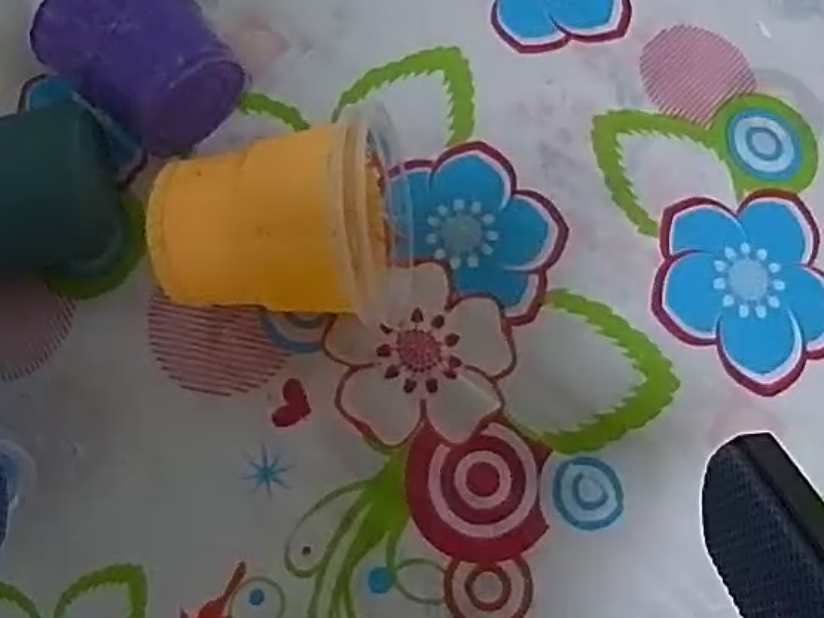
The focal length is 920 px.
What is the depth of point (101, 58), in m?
0.352
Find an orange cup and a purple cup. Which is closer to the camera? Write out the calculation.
Orange cup: pixel (281, 223), depth ≈ 29.6 cm
Purple cup: pixel (133, 42), depth ≈ 34.9 cm
Compare the depths: 29.6 < 34.9
Answer: orange cup
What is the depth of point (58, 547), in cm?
30.3
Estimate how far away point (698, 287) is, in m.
0.333
